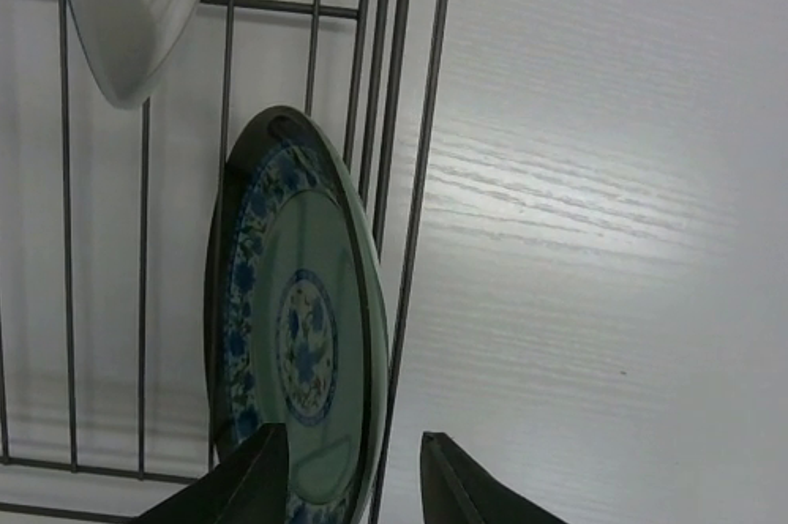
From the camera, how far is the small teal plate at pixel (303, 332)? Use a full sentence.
The scene depth at the small teal plate at pixel (303, 332) is 0.201 m.

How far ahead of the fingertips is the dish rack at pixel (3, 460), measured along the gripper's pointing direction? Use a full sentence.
Ignoring sideways offset, the dish rack at pixel (3, 460) is ahead of the fingertips along the gripper's pointing direction by 0.069 m.

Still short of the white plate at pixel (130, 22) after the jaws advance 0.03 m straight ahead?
yes

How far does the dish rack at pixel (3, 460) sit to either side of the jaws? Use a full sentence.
The left-right offset of the dish rack at pixel (3, 460) with respect to the end effector is 0.160 m to the left.

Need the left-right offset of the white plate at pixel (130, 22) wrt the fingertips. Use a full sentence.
The left/right gap between the gripper fingers and the white plate at pixel (130, 22) measures 0.048 m to the left.

